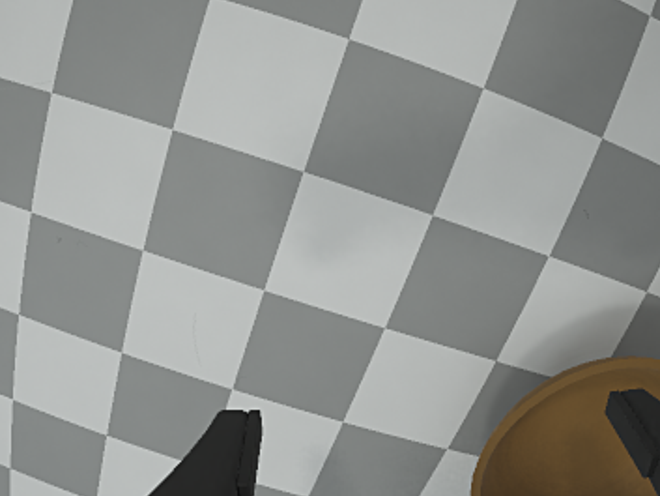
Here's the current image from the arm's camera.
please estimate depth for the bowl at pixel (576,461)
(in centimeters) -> Roughly 18.9 cm.
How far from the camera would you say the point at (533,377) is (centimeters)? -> Roughly 18.1 cm.
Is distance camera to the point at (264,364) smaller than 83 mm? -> Nope.
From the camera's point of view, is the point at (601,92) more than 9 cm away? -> Yep.
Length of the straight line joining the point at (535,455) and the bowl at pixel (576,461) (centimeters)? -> Roughly 1.6 cm.
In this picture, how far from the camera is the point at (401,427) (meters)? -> Roughly 0.189 m.
